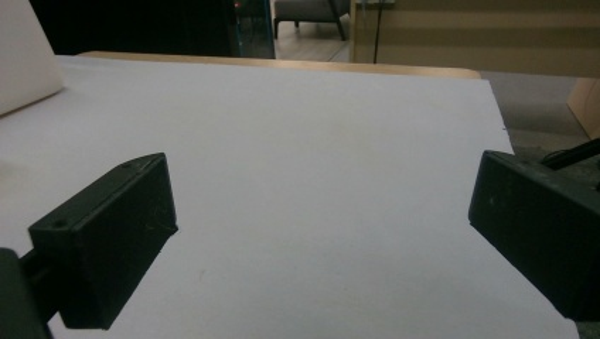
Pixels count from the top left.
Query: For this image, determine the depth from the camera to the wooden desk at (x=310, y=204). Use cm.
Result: 21.0 cm.
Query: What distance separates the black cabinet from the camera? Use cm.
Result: 115.6 cm.
